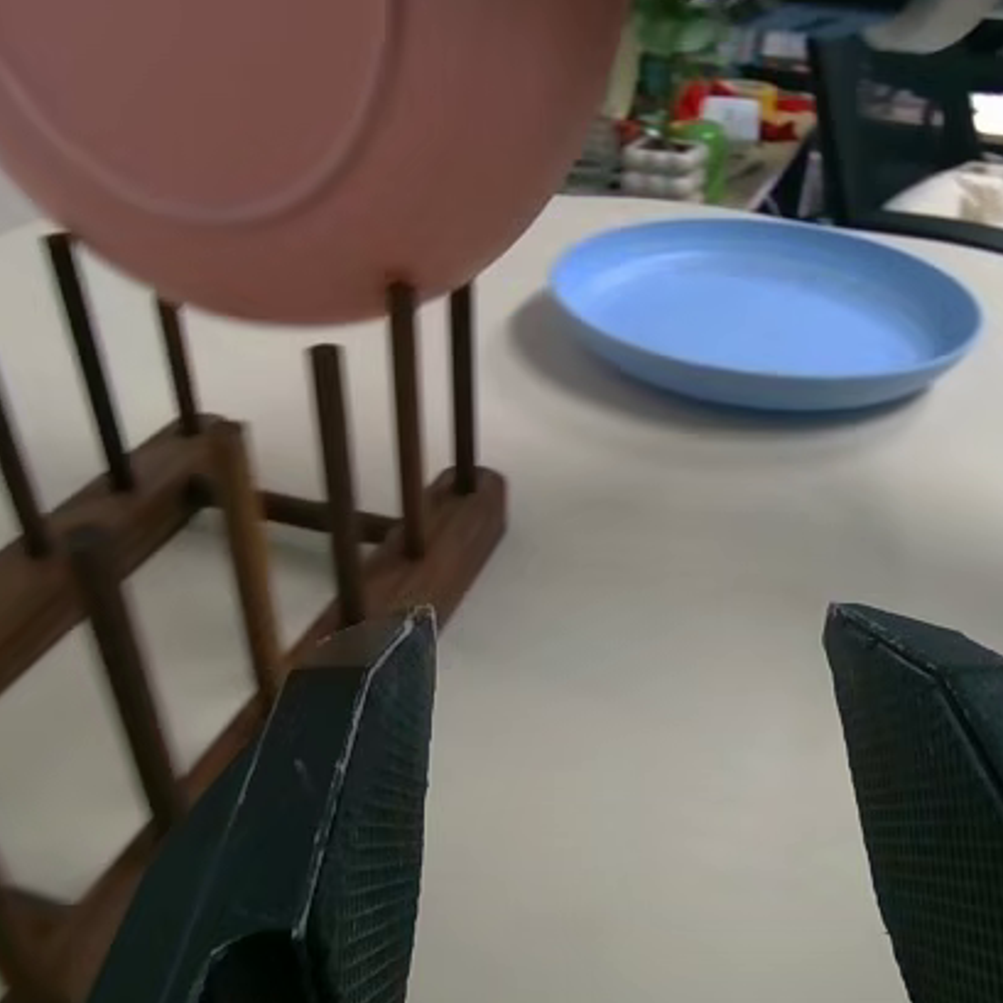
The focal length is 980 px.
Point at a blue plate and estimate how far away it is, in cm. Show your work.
Pixel: (778, 317)
Opposite edges: (553, 287), (971, 341)
Apparent size = sqrt((971 - 553)^2 + (341 - 287)^2) = 421 px
True size ≈ 19.0 cm
Depth = focal length * true size / apparent size = 980 * 19.0 / 421 = 44.2 cm
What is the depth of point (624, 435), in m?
0.38
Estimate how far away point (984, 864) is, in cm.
6.8
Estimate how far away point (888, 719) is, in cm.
8.7
